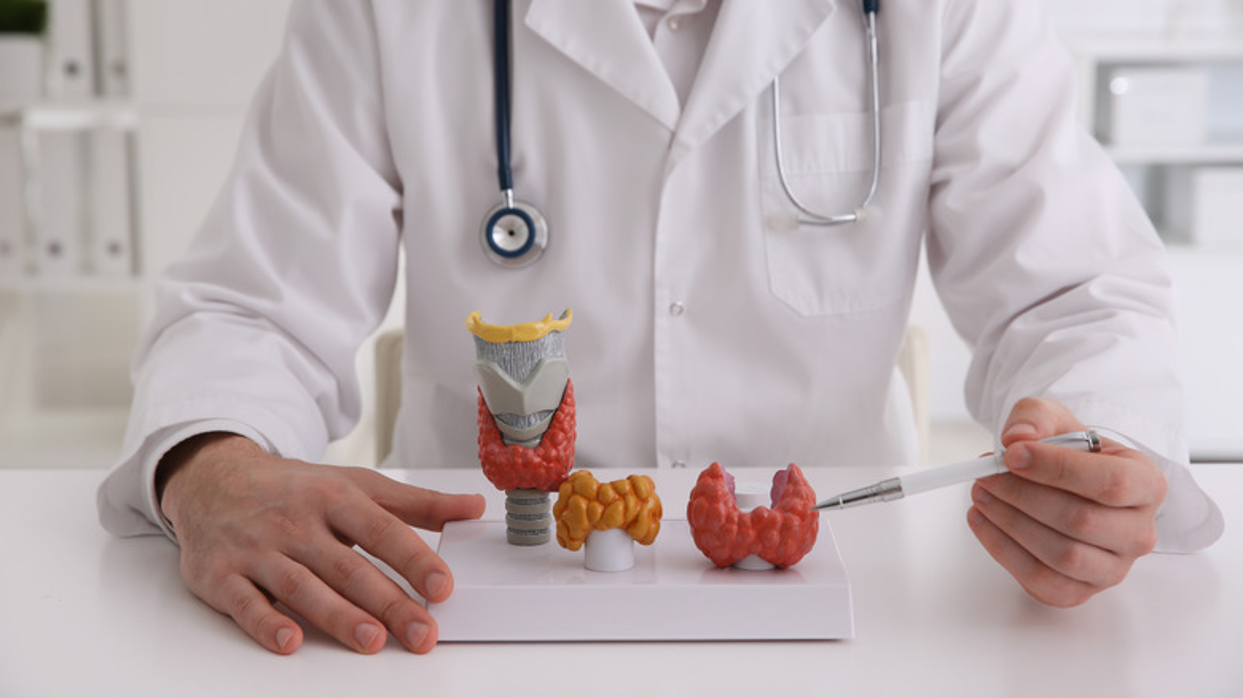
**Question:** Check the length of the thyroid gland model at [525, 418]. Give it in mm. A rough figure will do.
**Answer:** 108

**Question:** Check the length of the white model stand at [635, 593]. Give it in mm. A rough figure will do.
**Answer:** 198

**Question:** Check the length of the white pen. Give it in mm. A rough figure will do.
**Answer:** 142

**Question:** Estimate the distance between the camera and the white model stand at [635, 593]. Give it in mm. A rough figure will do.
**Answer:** 898

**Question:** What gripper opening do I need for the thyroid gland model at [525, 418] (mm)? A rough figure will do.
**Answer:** 46

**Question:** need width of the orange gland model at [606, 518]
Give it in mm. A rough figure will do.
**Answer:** 50

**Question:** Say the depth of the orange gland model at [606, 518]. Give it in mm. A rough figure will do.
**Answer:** 911

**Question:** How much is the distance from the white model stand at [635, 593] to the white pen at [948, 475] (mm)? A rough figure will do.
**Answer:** 165

